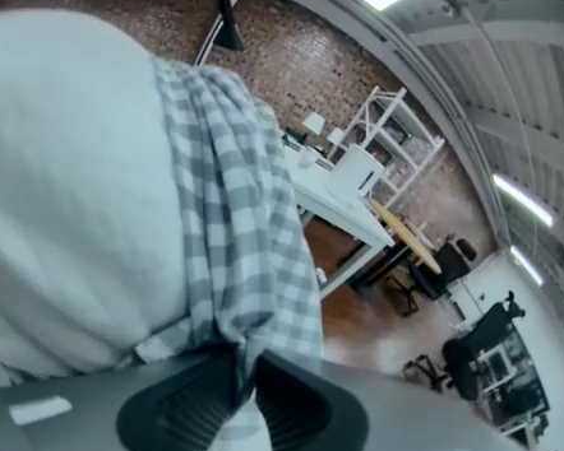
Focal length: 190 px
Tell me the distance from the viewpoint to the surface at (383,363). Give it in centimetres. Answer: About 135 centimetres.
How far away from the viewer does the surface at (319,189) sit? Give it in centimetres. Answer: About 80 centimetres.
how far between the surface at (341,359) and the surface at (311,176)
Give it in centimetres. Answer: About 123 centimetres.
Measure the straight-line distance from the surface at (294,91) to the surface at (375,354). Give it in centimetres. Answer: About 312 centimetres.
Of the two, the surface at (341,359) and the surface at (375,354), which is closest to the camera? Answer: The surface at (341,359).
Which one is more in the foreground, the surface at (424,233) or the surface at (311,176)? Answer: The surface at (311,176).
